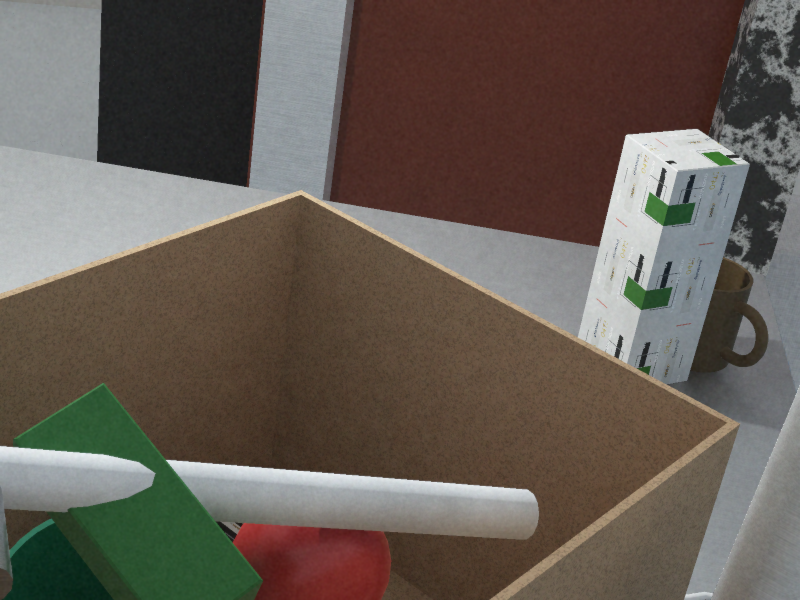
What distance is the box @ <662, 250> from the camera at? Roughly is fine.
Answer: about 40 in
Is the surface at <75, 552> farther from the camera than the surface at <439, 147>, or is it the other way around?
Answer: the surface at <439, 147>
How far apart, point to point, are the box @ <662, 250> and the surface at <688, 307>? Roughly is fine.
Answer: about 3 in
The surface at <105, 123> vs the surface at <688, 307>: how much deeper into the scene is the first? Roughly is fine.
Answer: about 55 in
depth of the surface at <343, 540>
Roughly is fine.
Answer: about 25 in
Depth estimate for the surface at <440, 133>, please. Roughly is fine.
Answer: about 86 in
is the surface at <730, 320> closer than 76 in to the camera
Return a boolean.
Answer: true
